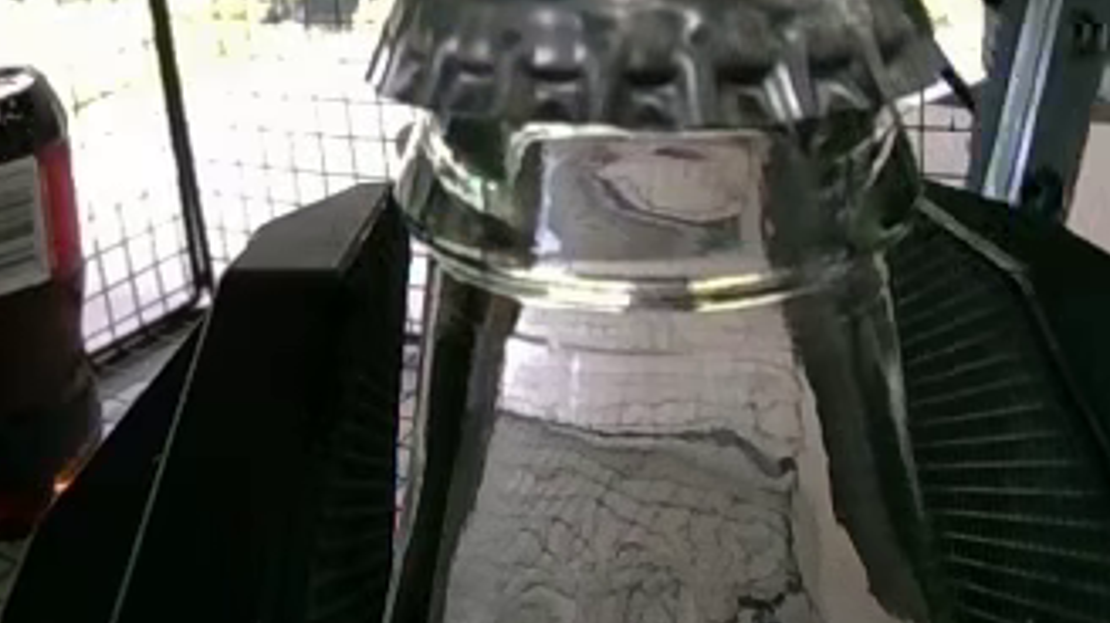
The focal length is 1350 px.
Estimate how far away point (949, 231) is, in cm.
8.3
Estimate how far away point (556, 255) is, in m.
0.077
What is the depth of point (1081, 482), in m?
0.067
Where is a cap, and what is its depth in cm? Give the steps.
Pixel: (607, 22)
Endpoints: (390, 23), (918, 23)
Size in pixels = 918 − 390 = 528 px
Real size ≈ 3.0 cm
Depth = focal length × real size / size in pixels = 1350 × 3.0 / 528 = 7.7 cm
